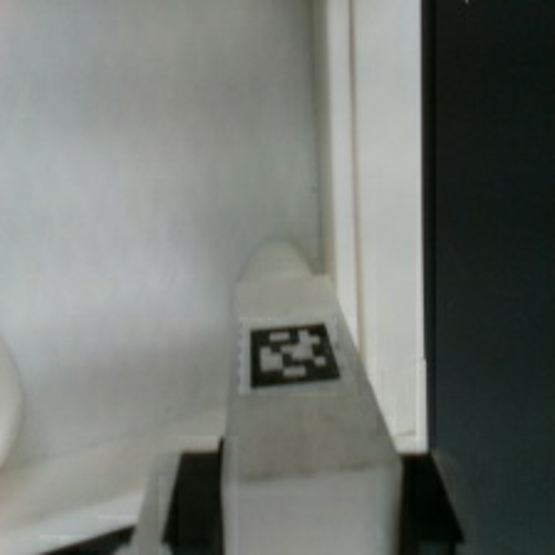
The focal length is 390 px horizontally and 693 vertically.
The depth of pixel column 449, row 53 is 14.7 cm.
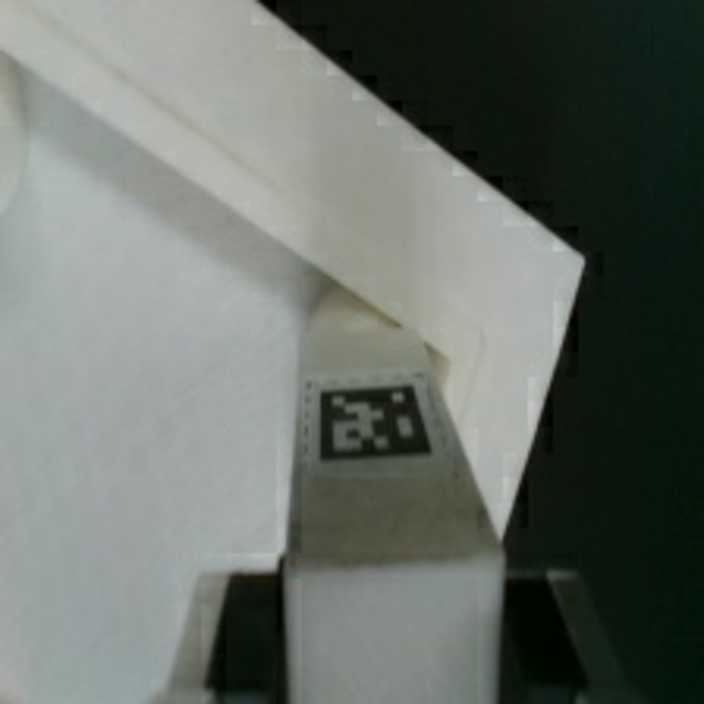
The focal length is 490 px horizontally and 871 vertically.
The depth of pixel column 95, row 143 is 13.9 cm.
